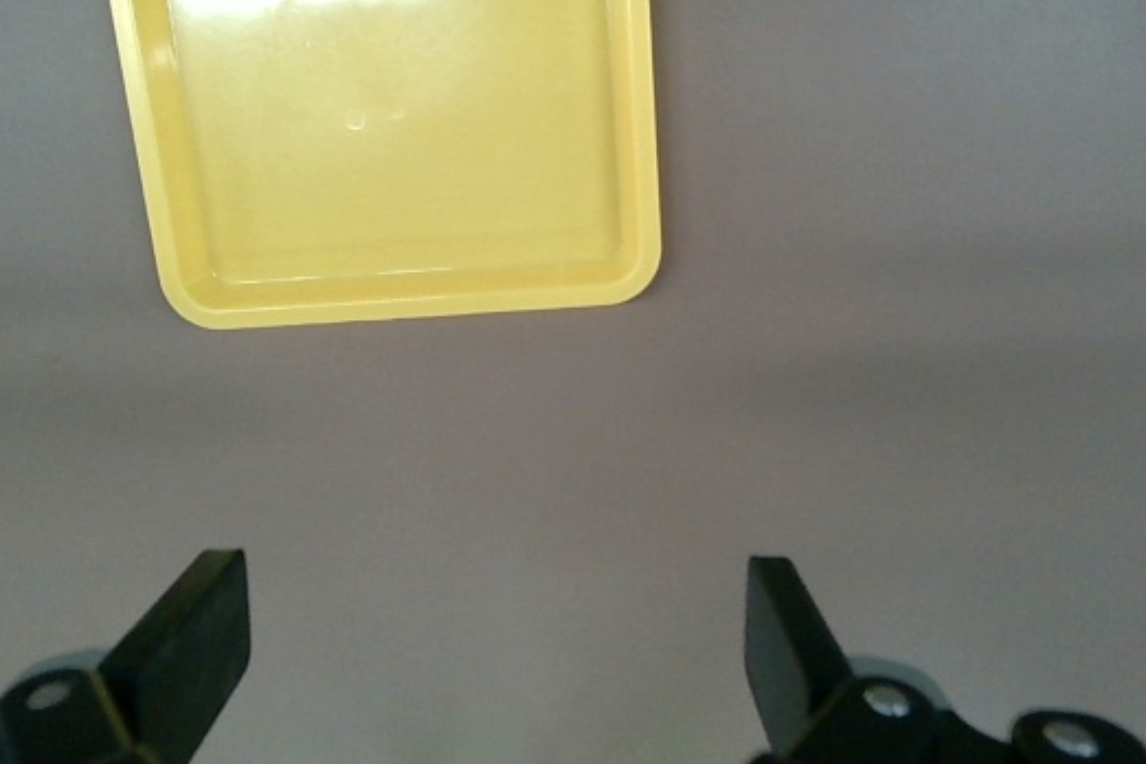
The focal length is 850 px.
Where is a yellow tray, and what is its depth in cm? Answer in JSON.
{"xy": [391, 102], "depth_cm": 56.5}
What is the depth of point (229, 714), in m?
0.671
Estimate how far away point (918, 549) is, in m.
0.620
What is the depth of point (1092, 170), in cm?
55.8
